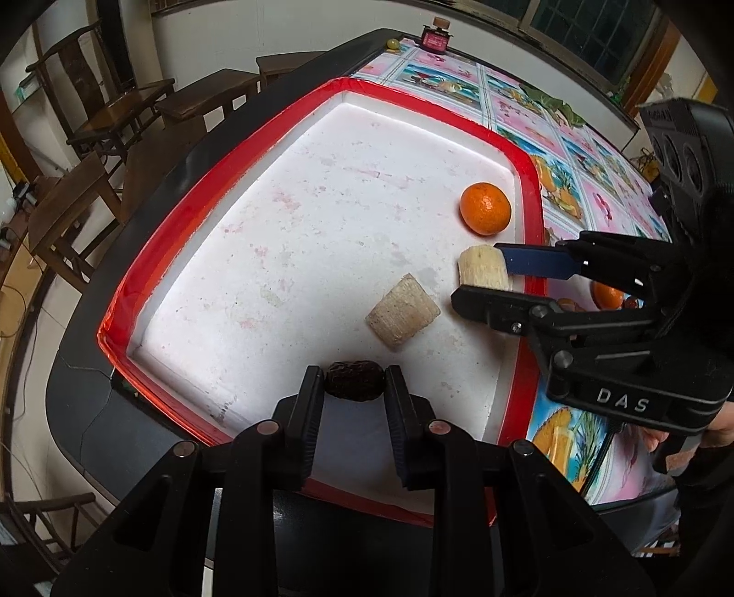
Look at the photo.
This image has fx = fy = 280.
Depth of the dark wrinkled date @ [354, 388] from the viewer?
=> 4.6 inches
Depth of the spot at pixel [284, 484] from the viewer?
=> 2.6 inches
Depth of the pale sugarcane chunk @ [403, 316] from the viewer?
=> 4.6 inches
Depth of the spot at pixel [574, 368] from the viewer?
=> 2.6 inches
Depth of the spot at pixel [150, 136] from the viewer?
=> 23.3 inches
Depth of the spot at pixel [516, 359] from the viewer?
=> 5.4 inches
